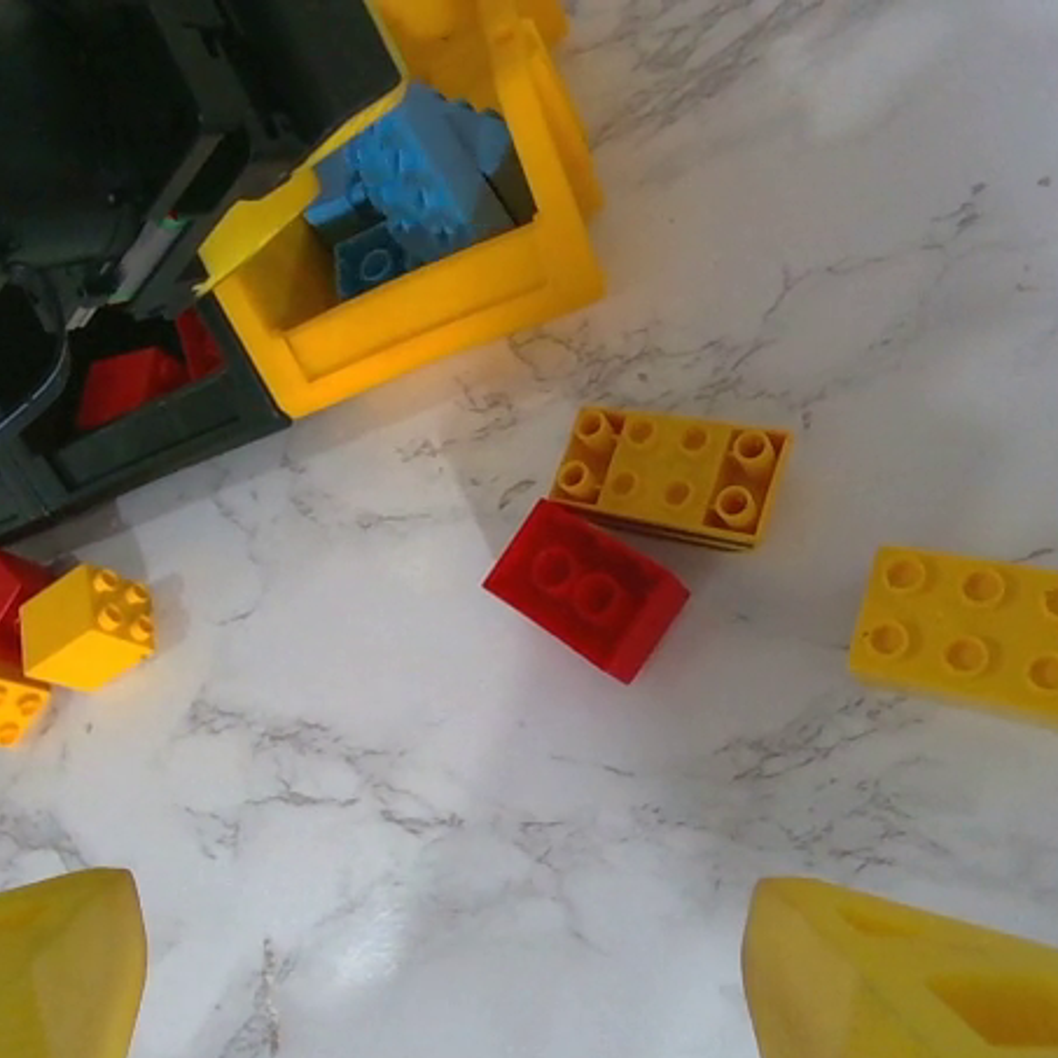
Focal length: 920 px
What's the end-to-end length of the red lego at 603,596 (cm)? around 5.1 centimeters
What gripper opening do I need for the red lego at 603,596 (cm)? around 3.0 centimeters
Which is closer: the yellow lego at 961,629, the blue lego at 370,258? the yellow lego
Pick the farther one: the yellow bin at 323,351 or the red lego at 603,596. the yellow bin
